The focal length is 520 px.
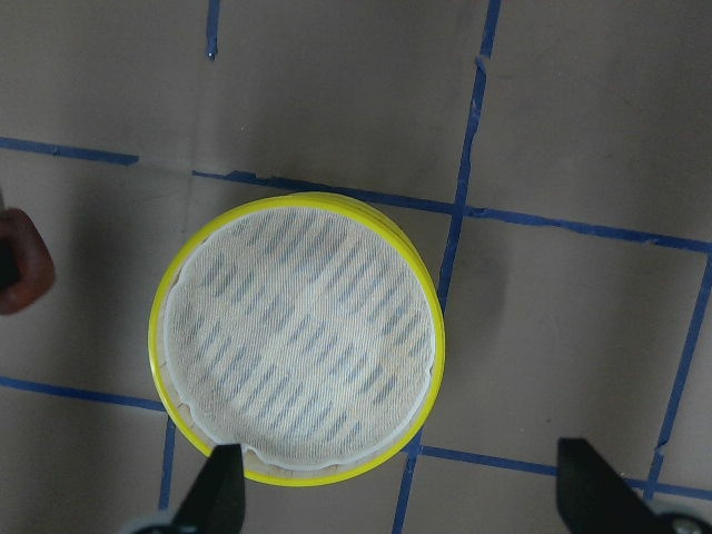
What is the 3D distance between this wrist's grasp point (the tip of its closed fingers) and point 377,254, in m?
0.248

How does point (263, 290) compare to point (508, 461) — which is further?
point (508, 461)

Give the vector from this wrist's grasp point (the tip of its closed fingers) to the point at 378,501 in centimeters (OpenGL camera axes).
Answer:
(0.9, -18.0, -36.5)

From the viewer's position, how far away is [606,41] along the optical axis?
0.445 metres

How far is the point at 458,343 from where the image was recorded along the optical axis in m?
0.494

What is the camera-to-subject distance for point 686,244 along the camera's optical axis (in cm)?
46.9

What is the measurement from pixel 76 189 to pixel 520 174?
0.414 m

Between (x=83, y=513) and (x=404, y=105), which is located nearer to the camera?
(x=404, y=105)

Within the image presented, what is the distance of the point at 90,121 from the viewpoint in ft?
1.574

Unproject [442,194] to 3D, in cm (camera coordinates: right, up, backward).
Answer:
(7.7, 6.7, -47.3)

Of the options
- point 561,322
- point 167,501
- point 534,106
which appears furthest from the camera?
point 167,501

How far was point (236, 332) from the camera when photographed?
415 mm

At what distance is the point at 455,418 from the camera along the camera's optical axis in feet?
1.663

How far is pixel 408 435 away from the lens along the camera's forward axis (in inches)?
15.12

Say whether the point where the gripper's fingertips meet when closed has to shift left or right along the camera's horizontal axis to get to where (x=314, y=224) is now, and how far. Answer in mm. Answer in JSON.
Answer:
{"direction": "left", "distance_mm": 46}

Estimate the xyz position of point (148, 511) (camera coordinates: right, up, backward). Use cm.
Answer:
(-22.0, -25.6, -54.1)

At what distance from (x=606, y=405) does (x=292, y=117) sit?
1.322 ft

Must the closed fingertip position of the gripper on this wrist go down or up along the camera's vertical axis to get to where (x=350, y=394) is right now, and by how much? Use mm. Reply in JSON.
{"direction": "down", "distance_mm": 45}

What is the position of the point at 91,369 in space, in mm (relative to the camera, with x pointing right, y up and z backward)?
(-268, -103, -519)

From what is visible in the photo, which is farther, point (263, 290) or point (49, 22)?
point (49, 22)

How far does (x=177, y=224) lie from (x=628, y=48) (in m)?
0.433

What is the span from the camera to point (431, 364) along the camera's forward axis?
0.394 m

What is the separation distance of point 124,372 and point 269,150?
265mm

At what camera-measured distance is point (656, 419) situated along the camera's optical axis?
0.496 meters

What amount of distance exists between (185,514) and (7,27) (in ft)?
1.749

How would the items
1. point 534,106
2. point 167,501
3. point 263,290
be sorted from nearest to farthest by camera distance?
point 263,290 < point 534,106 < point 167,501

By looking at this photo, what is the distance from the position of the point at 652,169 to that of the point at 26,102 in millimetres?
576
